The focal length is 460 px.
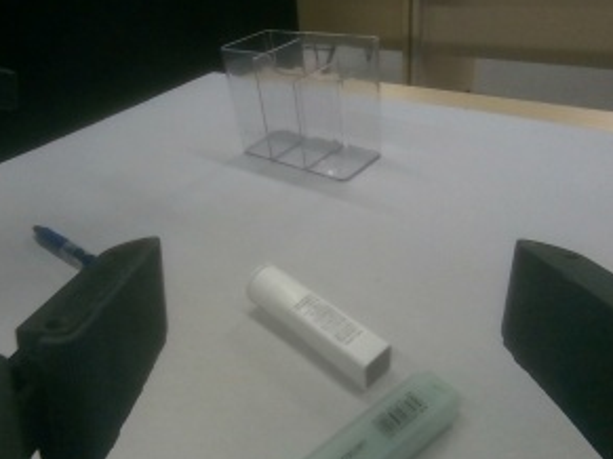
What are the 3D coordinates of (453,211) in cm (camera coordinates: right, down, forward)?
(10.6, -1.3, 33.3)

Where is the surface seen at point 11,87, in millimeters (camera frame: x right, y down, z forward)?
(-189, -91, 286)

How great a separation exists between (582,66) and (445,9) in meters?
0.491

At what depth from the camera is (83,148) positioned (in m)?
0.508

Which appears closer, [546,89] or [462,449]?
[462,449]

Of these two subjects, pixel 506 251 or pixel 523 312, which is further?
pixel 506 251

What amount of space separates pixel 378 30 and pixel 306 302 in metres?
1.759

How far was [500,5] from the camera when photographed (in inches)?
60.01

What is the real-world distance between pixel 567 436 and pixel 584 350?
16.1cm

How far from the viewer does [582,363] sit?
0.215 ft

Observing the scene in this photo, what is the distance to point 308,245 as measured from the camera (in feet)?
1.047

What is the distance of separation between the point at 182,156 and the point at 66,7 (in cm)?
29.8

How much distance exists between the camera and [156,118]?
556 mm

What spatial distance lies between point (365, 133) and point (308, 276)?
0.451 feet

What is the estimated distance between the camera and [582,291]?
2.56 inches

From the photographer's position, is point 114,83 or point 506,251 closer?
point 506,251

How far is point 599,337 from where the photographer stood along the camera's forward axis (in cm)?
6.2

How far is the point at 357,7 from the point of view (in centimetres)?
177.7

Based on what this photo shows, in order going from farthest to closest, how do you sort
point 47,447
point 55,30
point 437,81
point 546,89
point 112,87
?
point 437,81 → point 546,89 → point 112,87 → point 55,30 → point 47,447

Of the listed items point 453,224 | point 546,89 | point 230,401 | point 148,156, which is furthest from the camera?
point 546,89

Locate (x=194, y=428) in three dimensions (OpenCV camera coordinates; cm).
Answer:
(-5.3, 9.4, 21.3)

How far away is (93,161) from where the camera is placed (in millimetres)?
477

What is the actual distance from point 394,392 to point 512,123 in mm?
331
